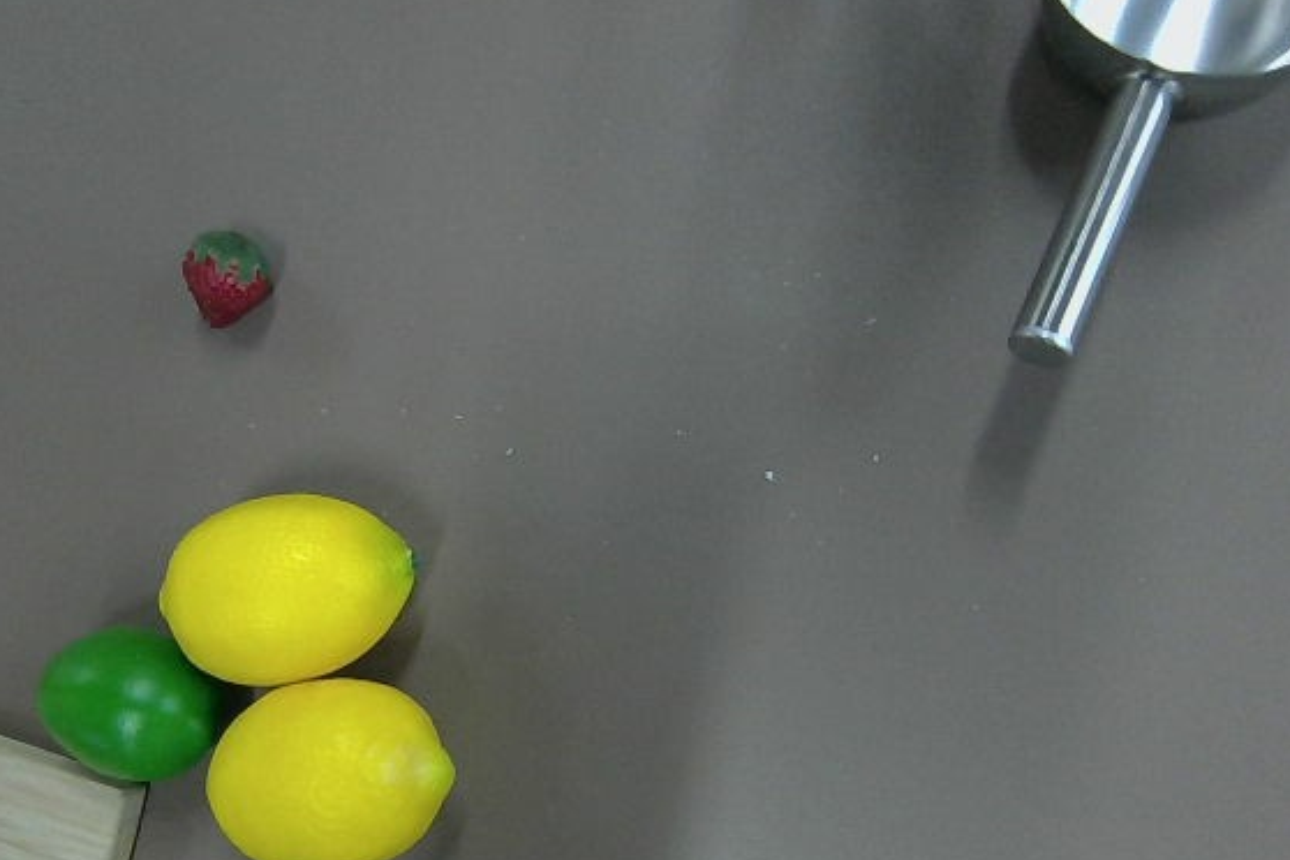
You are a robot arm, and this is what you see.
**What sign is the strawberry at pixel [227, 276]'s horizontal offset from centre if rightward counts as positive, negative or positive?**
Negative.

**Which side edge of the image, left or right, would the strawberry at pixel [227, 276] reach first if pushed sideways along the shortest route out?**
Left.

